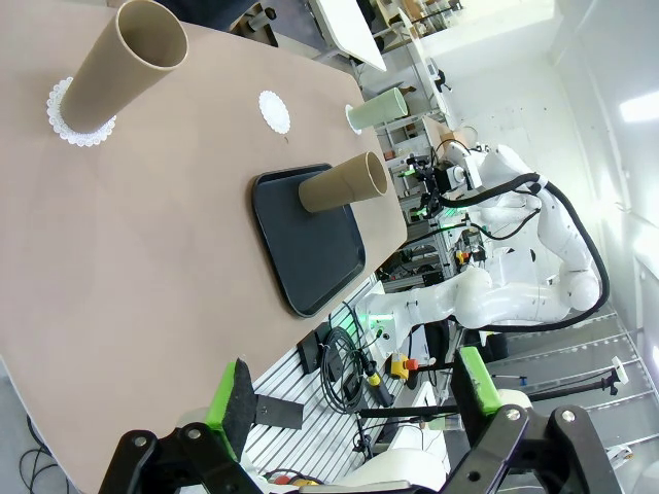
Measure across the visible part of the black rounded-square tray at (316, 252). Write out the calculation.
True span ~ 26.2 cm
Opposite edges: (289, 170), (331, 297)
Span in pixels = sqrt((331 - 289)**2 + (297 - 170)**2) = 134 px
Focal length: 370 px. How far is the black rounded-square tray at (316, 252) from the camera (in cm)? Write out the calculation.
Distance from the camera = focal length * true span / span in pixels = 370 * 26.2 / 134 = 72.3 cm
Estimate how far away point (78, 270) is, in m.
0.333
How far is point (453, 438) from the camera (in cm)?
292.7
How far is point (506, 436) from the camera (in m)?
0.081
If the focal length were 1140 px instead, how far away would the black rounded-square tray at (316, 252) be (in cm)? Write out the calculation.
Distance from the camera = focal length * true span / span in pixels = 1140 * 26.2 / 134 = 222.9 cm
